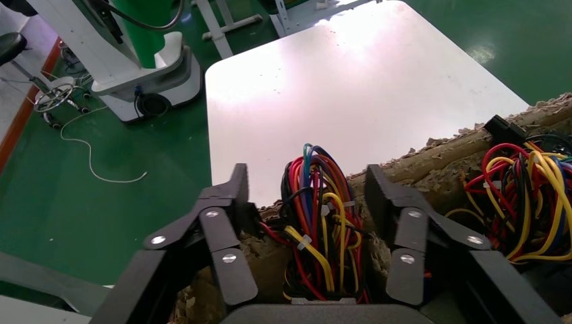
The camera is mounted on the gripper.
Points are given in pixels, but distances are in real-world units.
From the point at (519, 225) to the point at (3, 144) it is 3.151 metres.
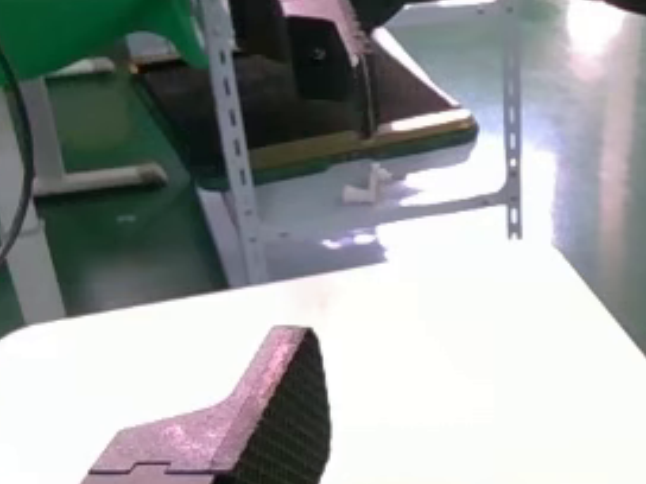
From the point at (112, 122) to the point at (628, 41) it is 1.773 metres.
